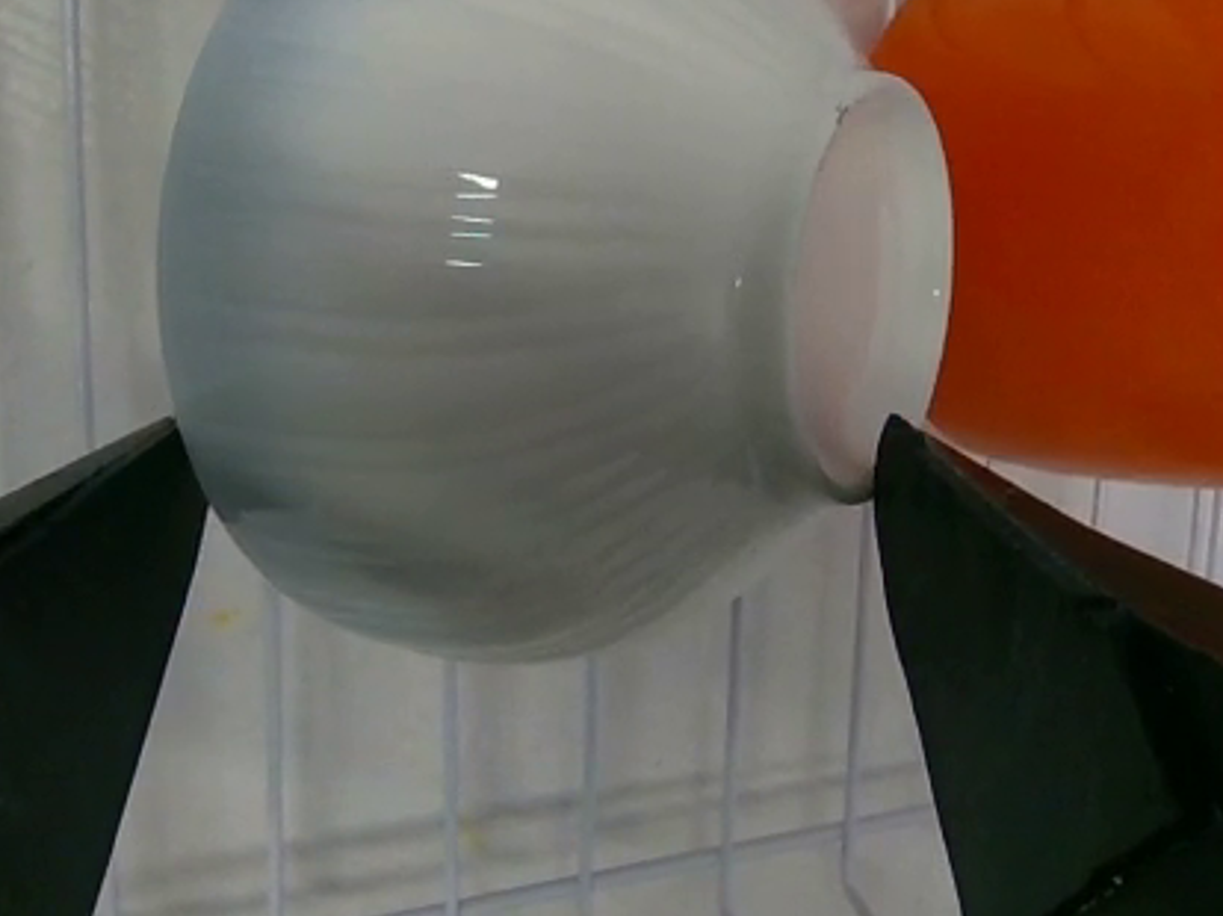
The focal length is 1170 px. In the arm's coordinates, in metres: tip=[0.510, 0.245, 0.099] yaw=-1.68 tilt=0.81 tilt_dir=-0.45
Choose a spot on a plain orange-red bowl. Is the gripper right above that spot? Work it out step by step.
Plain orange-red bowl: pixel (1218, 199)
Spot straight below the gripper: (534, 451)
Error right in the picture ~ 0.096 m
Error up in the picture ~ 0.032 m
Picture right, in the arm's axes = (cos(yaw), sin(yaw)) = (cos(-1.68), sin(-1.68)) = (-0.109, -0.994)
Picture up, in the arm's axes = (-sin(yaw), cos(yaw)) = (0.994, -0.109)
Move = error right * picture right + error up * picture up = 0.096 * (-0.109, -0.994) + 0.032 * (0.994, -0.109) = (0.021, -0.099) m
Target = tip + move = (0.510, 0.245) + (0.021, -0.099) = (0.531, 0.146) m
Length of the move = sqrt(0.021**2 + (-0.099)**2) = 0.101 m
Lined up (within 0.02 m)? 0.101 >= 0.02, so no
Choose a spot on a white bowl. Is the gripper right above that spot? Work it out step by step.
White bowl: pixel (494, 252)
Spot straight below the gripper: (534, 451)
Error right in the picture ~ -0.011 m
Error up in the picture ~ 0.027 m
Picture right, in the arm's axes = (cos(yaw), sin(yaw)) = (cos(-1.68), sin(-1.68)) = (-0.109, -0.994)
Picture up, in the arm's axes = (-sin(yaw), cos(yaw)) = (0.994, -0.109)
Move = error right * picture right + error up * picture up = -0.011 * (-0.109, -0.994) + 0.027 * (0.994, -0.109) = (0.028, 0.008) m
Target = tip + move = (0.510, 0.245) + (0.028, 0.008) = (0.538, 0.253) m
Length of the move = sqrt(0.028**2 + 0.008**2) = 0.029 m
Lined up (within 0.02 m)? 0.029 >= 0.02, so no
